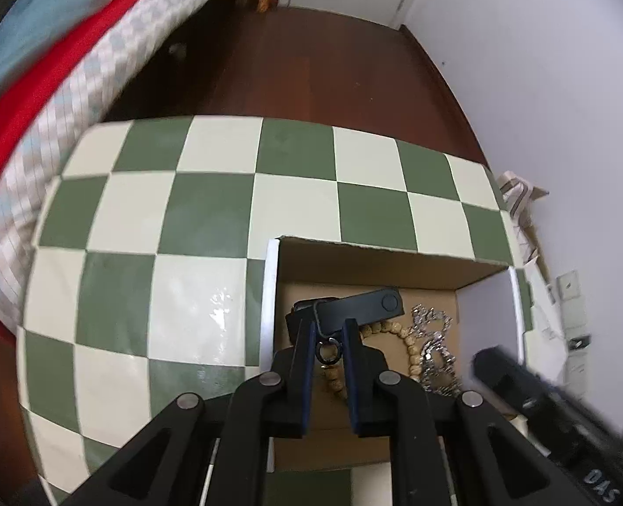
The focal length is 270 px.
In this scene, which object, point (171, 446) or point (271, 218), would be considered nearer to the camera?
point (171, 446)

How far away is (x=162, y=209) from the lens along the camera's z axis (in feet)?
0.669

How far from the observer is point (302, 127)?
0.265m

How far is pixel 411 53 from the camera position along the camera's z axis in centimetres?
136.1

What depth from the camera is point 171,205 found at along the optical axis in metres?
0.207

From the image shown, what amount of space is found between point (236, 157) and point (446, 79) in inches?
58.93

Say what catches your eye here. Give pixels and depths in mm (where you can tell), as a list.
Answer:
- open box [271,291]: 128 mm
- bare checked table [210,221]: 209 mm
- small dark ring [329,351]
- silver chain [435,340]
- bead bracelet [411,344]
- black band [358,307]

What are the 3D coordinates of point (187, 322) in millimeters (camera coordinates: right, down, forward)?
(-92, 51, 179)

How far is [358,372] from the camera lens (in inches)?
3.18

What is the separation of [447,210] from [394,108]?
0.998 metres

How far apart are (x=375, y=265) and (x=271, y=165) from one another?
5.42 inches

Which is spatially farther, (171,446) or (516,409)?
(516,409)

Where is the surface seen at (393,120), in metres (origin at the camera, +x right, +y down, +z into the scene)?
(0.339, -0.563, 0.994)

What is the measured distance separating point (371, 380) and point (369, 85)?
1310 millimetres

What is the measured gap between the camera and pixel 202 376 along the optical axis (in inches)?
6.57

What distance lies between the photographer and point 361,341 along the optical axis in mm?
99

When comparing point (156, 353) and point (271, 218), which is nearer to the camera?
point (156, 353)

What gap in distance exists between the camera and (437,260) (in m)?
0.163
